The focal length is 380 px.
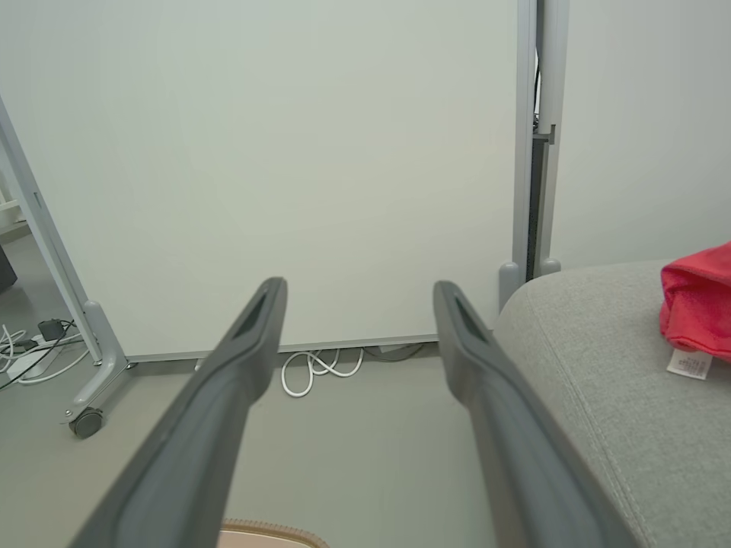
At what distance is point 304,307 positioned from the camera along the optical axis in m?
0.847

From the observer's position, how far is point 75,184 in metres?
0.751

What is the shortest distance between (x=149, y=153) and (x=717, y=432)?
879mm

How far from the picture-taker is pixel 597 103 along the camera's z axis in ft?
2.068

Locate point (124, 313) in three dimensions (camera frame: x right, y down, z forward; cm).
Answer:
(-58.2, 9.5, 88.5)

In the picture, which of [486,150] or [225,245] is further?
[225,245]

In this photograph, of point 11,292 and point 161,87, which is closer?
point 161,87

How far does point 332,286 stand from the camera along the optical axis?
82.0cm

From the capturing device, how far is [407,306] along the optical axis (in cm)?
83.2

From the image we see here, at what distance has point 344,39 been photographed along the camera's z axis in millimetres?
612

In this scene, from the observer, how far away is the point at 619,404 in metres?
0.287

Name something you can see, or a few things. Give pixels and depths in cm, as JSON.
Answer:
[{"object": "grey seat", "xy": [610, 396], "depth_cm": 29.6}]

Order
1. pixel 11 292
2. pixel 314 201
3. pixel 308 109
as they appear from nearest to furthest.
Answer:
pixel 308 109 < pixel 314 201 < pixel 11 292

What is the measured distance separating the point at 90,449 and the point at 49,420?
0.205m

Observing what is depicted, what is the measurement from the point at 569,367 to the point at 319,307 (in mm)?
582

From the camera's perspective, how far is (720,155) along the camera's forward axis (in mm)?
649

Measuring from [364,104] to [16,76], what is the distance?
2.169ft

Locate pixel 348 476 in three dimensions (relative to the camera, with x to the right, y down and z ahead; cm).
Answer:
(-3.1, 35.6, 65.3)
